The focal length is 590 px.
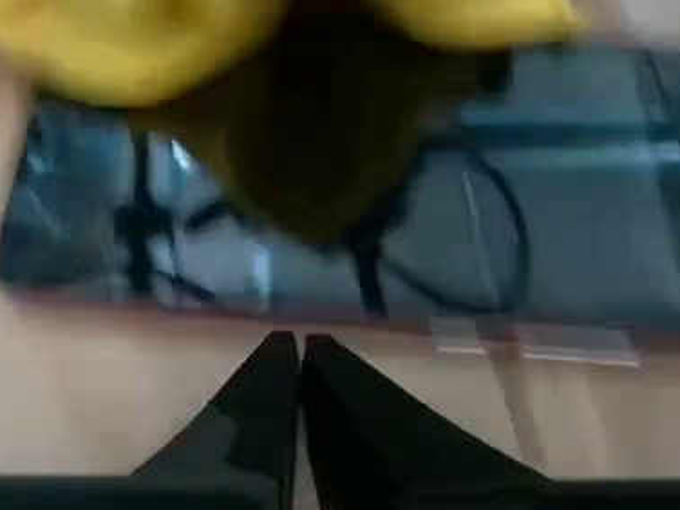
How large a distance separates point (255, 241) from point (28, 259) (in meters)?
0.049

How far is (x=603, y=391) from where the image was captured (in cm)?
12.7

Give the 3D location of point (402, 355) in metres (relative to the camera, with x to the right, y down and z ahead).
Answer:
(0.012, 0.020, 0.121)

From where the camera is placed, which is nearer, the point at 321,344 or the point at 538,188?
the point at 321,344

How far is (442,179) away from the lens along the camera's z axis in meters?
0.135

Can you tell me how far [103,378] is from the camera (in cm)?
11.1

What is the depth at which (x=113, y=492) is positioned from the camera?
0.032m

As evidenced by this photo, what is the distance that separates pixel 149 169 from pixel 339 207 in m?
0.043

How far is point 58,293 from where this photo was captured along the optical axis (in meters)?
0.115

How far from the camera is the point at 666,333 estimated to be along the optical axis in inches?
5.21

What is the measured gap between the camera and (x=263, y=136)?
133 mm

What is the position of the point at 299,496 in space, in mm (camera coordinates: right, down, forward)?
(-7, 43, 103)

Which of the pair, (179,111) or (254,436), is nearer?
(254,436)

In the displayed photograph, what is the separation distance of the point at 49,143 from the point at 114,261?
0.033m

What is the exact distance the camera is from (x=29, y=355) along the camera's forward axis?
0.363ft

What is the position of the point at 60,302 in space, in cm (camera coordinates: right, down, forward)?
(-5.8, 1.0, 11.5)

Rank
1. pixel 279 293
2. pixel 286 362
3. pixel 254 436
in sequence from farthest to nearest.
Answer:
1. pixel 279 293
2. pixel 286 362
3. pixel 254 436

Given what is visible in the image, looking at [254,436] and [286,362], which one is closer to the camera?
[254,436]

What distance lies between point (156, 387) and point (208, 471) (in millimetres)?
60

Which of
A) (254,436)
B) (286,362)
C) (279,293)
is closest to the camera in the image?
(254,436)

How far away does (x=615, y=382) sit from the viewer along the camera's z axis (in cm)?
12.8
